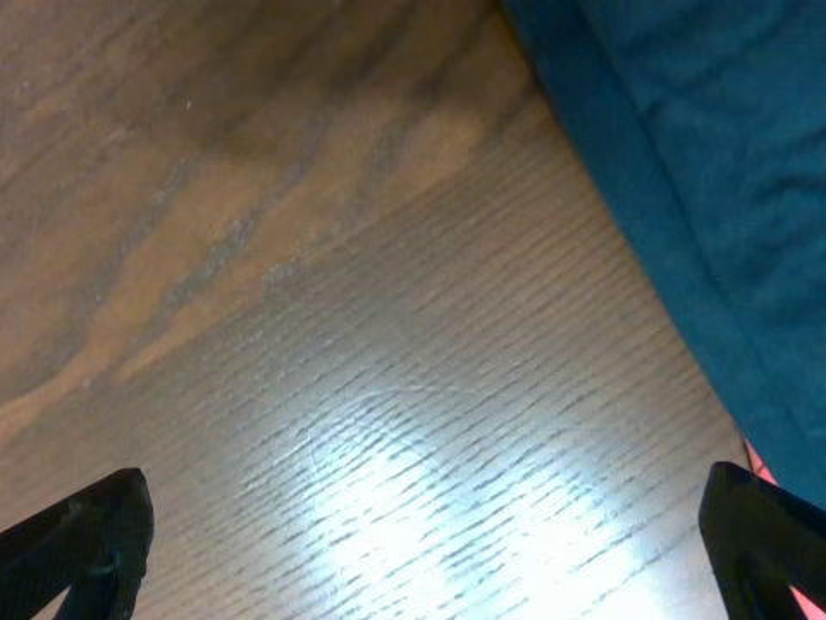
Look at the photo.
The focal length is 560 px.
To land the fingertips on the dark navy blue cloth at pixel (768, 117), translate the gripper 0.10 m to the right, 0.05 m up and 0.10 m forward.
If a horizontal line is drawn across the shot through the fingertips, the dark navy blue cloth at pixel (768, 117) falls above it.
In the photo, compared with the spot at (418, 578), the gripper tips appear higher.
